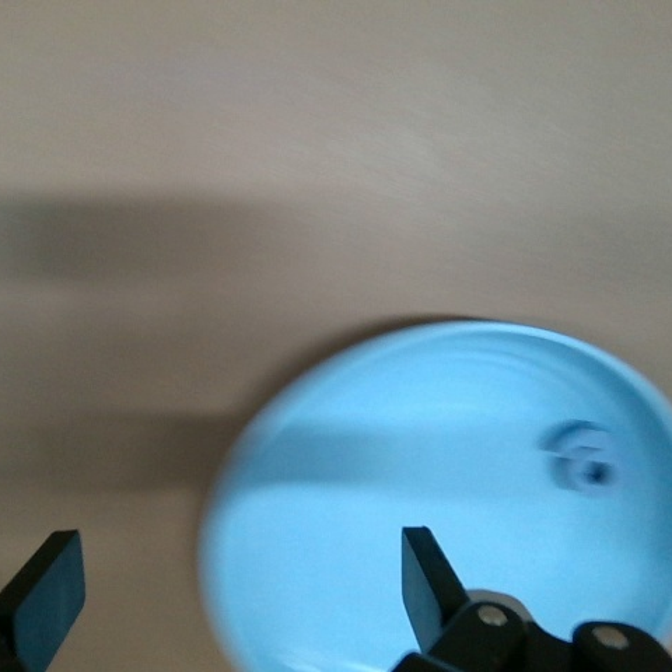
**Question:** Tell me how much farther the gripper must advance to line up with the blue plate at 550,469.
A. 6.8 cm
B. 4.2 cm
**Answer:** A

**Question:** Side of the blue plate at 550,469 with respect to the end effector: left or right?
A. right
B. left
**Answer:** A

